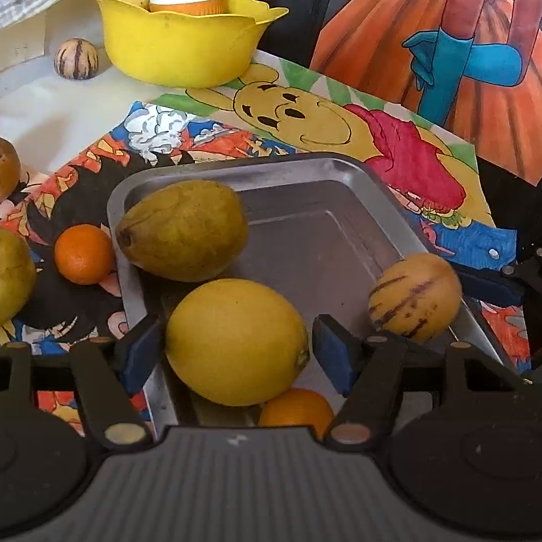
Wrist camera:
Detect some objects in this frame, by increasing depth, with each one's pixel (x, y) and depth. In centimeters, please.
- orange fruit: [295, 407]; 14.2 cm
- brown striped pepino melon: [416, 299]; 17.4 cm
- orange fruit: [84, 254]; 18.8 cm
- gray metal tray: [323, 227]; 26.4 cm
- small brown round fruit: [75, 58]; 35.9 cm

